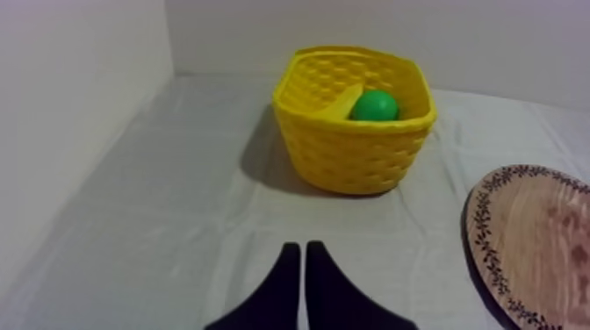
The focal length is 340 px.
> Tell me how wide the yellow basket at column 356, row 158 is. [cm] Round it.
~18 cm
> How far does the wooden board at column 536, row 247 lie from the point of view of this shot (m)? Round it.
~0.32 m
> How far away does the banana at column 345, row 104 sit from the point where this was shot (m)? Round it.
~0.52 m
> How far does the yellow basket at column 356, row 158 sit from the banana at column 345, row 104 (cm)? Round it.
~18 cm
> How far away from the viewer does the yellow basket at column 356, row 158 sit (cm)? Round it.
~36 cm
